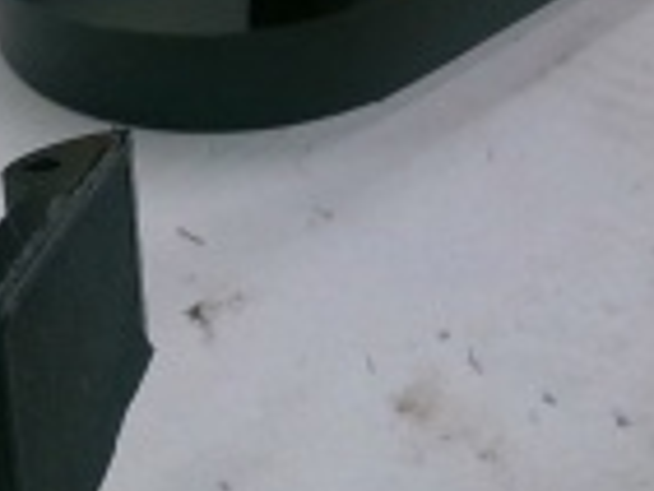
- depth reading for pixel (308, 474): 18.7 cm
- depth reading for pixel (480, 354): 20.6 cm
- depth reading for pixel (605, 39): 29.1 cm
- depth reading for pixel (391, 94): 27.4 cm
